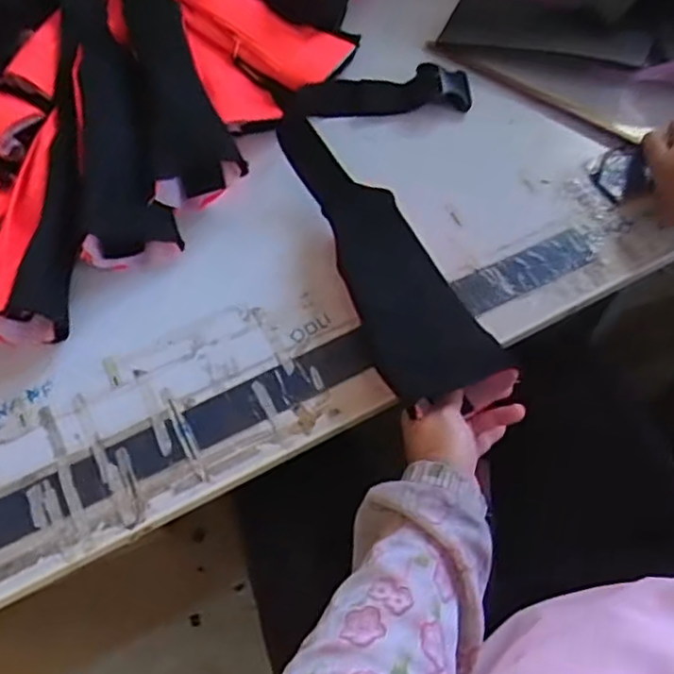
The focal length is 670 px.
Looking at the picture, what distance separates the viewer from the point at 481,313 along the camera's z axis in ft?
1.93

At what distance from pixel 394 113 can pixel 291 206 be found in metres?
0.15

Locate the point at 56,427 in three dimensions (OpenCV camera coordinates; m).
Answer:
(-0.234, 0.075, 0.558)

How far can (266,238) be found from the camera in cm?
63.3

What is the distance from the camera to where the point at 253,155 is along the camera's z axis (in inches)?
24.75

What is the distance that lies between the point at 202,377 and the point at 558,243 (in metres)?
0.34

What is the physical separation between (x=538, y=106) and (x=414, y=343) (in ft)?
1.00

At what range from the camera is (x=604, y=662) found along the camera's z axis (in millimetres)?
278

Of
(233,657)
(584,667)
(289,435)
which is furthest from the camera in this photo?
(233,657)

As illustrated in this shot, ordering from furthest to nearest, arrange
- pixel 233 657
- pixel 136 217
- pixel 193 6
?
pixel 233 657, pixel 193 6, pixel 136 217

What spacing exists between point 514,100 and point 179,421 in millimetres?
458

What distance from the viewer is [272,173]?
0.63m

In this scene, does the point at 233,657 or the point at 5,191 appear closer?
the point at 5,191

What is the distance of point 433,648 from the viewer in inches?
15.17

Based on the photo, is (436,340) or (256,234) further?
(256,234)

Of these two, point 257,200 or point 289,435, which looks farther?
point 257,200

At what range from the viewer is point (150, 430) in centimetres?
55.2

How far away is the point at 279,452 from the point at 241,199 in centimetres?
24.1

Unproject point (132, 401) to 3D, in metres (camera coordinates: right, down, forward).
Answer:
(-0.172, 0.054, 0.561)

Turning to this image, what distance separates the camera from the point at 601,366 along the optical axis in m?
0.86

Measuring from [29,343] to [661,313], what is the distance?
80.6 cm

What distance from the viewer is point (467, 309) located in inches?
23.13

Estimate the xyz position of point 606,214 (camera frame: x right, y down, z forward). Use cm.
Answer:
(25.3, -11.5, 62.7)
